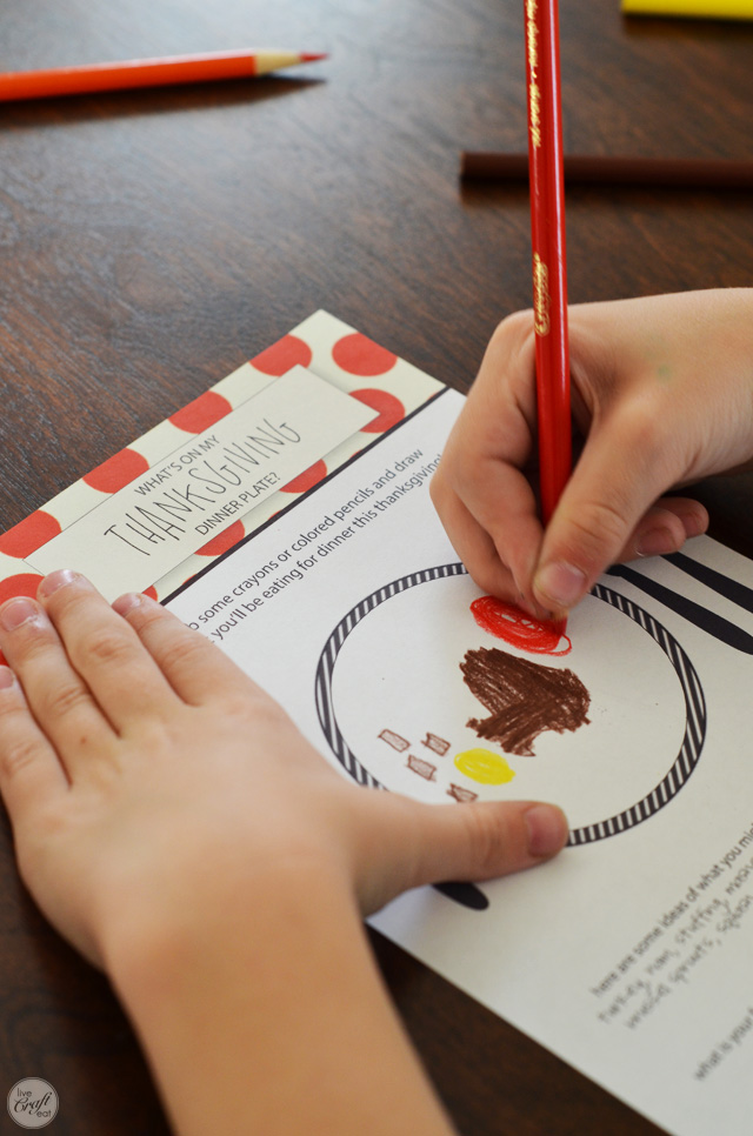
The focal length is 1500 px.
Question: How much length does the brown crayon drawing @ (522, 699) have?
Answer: 3.2 centimeters

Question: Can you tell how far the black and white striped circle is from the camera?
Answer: 37.9 centimeters

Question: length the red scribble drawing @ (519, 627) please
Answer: 2.7 centimeters

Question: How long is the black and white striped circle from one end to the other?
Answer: 9.2 centimeters

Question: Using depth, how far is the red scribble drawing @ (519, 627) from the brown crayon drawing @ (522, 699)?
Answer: 2.2 centimeters

